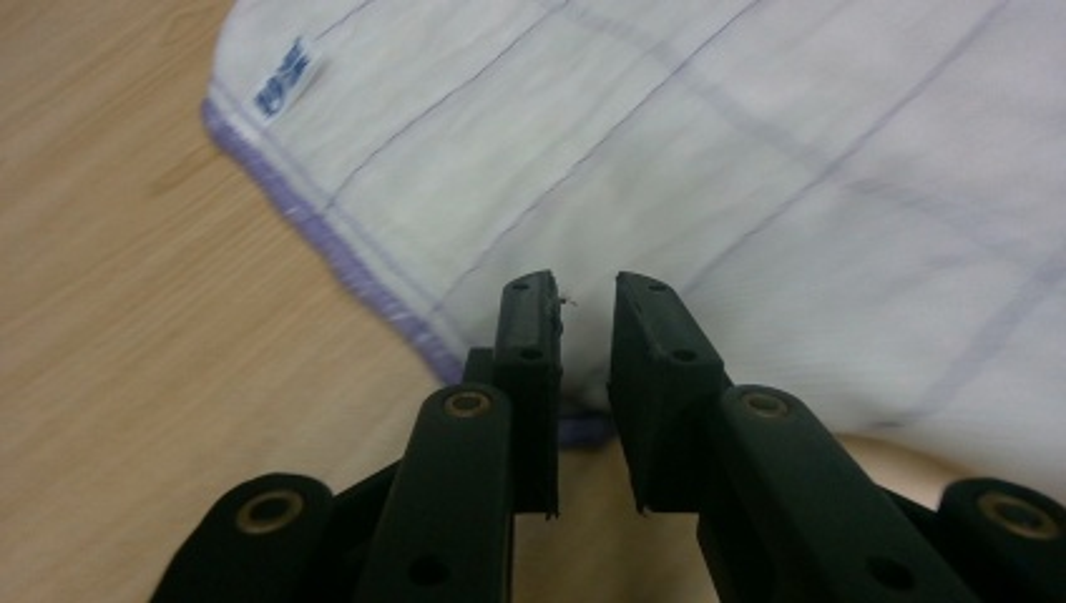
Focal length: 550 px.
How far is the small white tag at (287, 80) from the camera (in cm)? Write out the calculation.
Physical size ≈ 2.7 cm
Endpoints: (260, 117), (313, 48)
Size in pixels = √((313 − 260)² + (117 − 48)²) = 87 px
Distance = focal length × physical size / size in pixels = 550 × 2.7 / 87 = 17.1 cm
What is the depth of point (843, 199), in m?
0.124
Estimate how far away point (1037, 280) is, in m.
0.111
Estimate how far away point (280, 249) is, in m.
0.144
